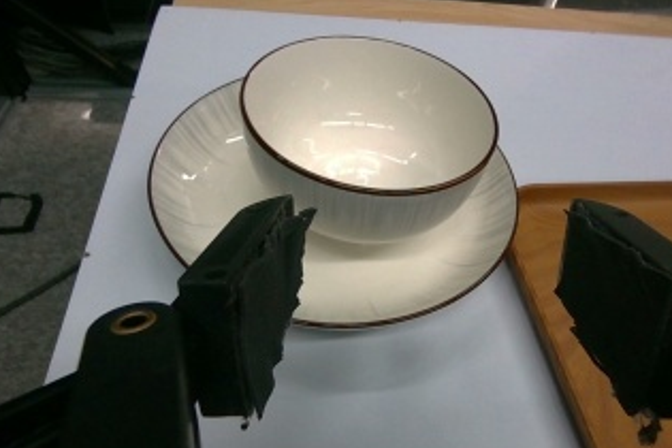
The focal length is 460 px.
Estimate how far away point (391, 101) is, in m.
0.248
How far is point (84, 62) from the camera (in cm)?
128.8
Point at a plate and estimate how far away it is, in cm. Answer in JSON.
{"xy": [374, 284], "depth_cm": 21.7}
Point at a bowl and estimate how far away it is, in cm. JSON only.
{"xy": [363, 109], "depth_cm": 25.0}
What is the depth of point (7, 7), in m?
1.101
